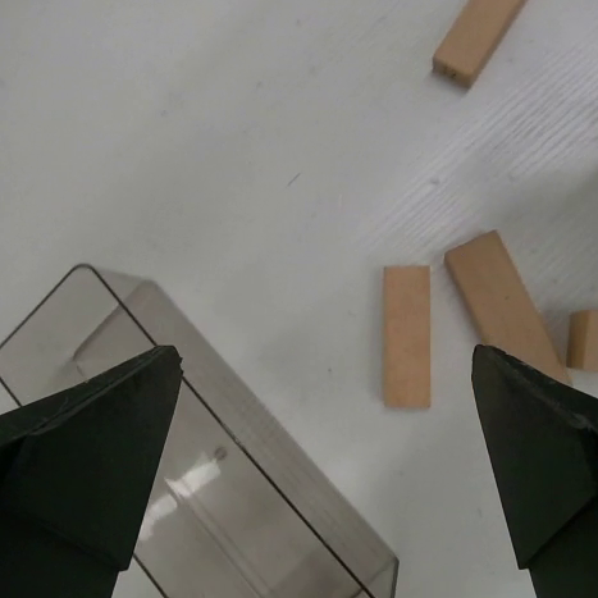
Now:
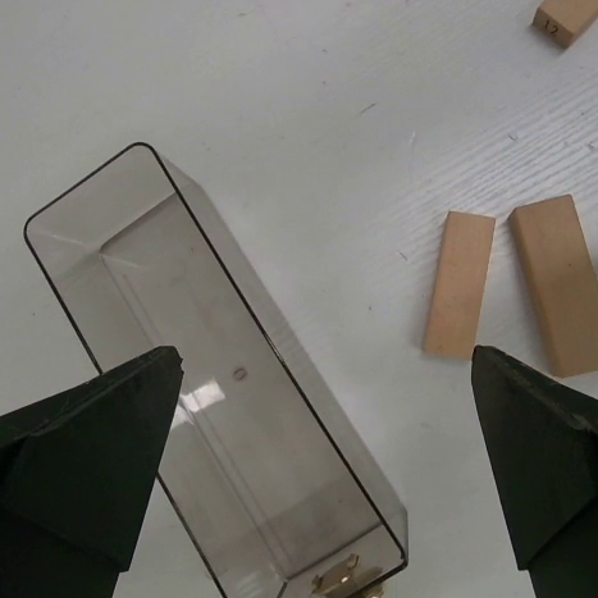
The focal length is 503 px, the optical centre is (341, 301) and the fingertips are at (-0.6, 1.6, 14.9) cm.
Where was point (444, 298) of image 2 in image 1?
[394, 350]
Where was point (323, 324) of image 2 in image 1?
[288, 393]
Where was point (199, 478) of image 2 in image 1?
[194, 561]
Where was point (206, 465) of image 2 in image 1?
[202, 546]
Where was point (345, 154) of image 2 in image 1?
[280, 227]
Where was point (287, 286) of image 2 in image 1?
[249, 362]
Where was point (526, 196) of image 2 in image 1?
[455, 238]
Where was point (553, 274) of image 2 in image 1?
[493, 309]
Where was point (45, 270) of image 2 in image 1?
[16, 398]
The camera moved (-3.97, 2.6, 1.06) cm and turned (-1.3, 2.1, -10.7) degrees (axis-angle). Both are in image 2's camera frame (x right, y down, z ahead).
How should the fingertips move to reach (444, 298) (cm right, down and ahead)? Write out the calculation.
Match in image 1: (394, 350)
Lens distortion: small
Without the rotation = (394, 350) rotated by (1.3, -2.1, 10.7) degrees = (367, 346)
Shift in x = 367 - 444 = -77 px
Pixels from centre = 367 - 341 = 26 px
Depth = (focal length × move right - pixels from centre × move ahead) / shift = (503 × (-3.97) - 26 × 1.06) / (-77) = (-1996.91 - 27.56) / (-77) = -2024.47 / (-77) = 26.3 cm
Right of the camera = (x - centre x) × depth / focal length = (444 - 341) × 26.3 / 503 = 5.4 cm
Down from the camera = (y - centre y) × depth / focal length = (298 - 301) × 26.3 / 503 = -0.2 cm
Offset = (right, down, depth) - fingertips = (5.4, -0.2, 26.3) - (-0.6, 1.6, 14.9) = (6.0, -1.8, 11.4) cm
If I closed now, would that point be between the fingertips? no
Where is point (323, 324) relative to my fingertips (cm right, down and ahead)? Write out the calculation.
Match in image 1: (288, 393)
Lens distortion: small
Without the rotation = (288, 393) rotated by (1.3, -2.1, 10.7) degrees = (254, 369)
Shift in x = 254 - 323 = -69 px
Pixels from centre = 254 - 341 = -87 px
Depth = (focal length × move right - pixels from centre × move ahead) / shift = (503 × (-3.97) - (-87) × 1.06) / (-69) = (-1996.91 - (-92.22)) / (-69) = -1904.69 / (-69) = 27.6 cm
Right of the camera = (x - centre x) × depth / focal length = (323 - 341) × 27.6 / 503 = -1.0 cm
Down from the camera = (y - centre y) × depth / focal length = (324 - 301) × 27.6 / 503 = 1.3 cm
Offset = (right, down, depth) - fingertips = (-1.0, 1.3, 27.6) - (-0.6, 1.6, 14.9) = (-0.4, -0.3, 12.7) cm
If I closed now, would that point be between the fingertips? no
